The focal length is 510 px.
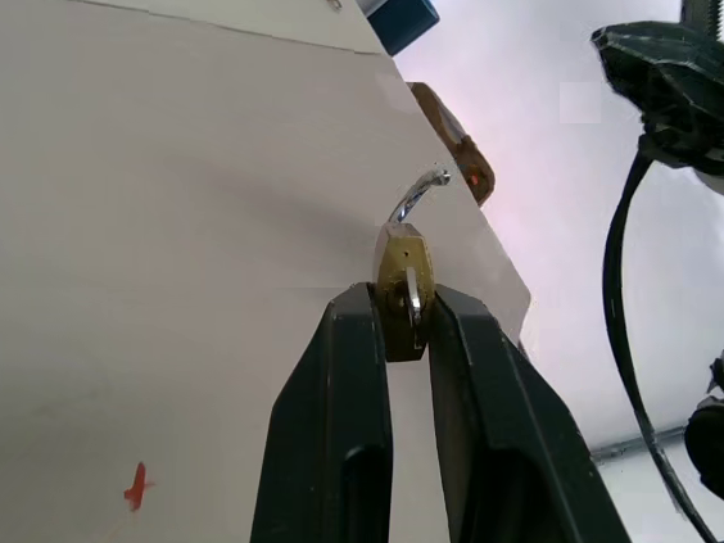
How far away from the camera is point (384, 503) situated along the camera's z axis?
6.5cm

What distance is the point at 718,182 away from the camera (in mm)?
208

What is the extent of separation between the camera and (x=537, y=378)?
7.0 cm

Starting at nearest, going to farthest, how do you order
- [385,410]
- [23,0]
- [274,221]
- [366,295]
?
[385,410] < [366,295] < [23,0] < [274,221]

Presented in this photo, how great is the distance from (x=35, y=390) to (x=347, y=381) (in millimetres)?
142

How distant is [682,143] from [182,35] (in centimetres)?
29.2

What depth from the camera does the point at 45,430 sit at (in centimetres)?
15.8

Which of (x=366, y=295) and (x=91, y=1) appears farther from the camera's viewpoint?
(x=91, y=1)

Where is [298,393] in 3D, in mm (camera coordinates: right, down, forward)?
(-9, 17, 69)

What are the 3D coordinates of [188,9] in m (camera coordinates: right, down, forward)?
(-0.120, -0.181, 0.342)

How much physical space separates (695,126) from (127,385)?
0.228 metres

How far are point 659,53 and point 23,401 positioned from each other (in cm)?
23.4

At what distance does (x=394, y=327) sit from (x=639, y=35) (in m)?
0.139

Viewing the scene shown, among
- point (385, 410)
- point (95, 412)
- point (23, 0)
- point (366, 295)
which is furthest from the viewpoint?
point (23, 0)

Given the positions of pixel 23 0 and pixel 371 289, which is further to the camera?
pixel 23 0

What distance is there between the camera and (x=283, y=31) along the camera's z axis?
0.454 meters

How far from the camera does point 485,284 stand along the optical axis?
575 mm

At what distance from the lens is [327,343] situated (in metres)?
0.075

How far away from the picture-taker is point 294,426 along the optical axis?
65 millimetres

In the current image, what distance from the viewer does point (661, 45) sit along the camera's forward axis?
6.52 inches

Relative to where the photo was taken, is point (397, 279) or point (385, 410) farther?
point (397, 279)

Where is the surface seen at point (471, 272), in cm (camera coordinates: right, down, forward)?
(12.0, 0.1, 55.6)
